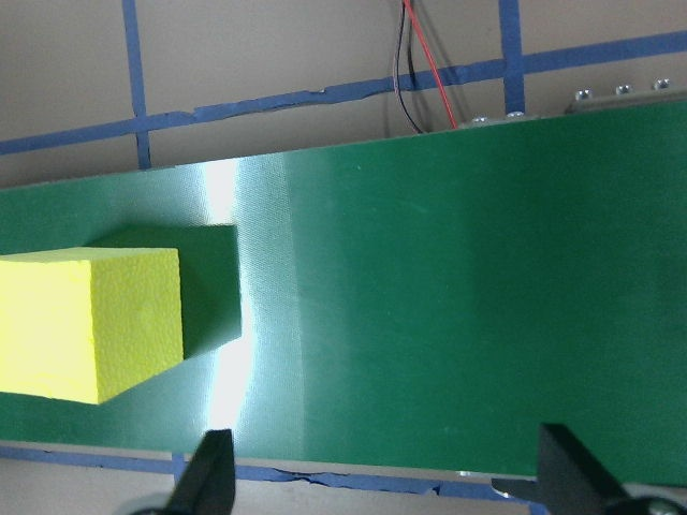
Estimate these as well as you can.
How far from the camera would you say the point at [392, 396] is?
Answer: 8.8 inches
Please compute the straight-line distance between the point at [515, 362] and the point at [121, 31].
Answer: 12.5 inches
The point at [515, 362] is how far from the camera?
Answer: 8.2 inches
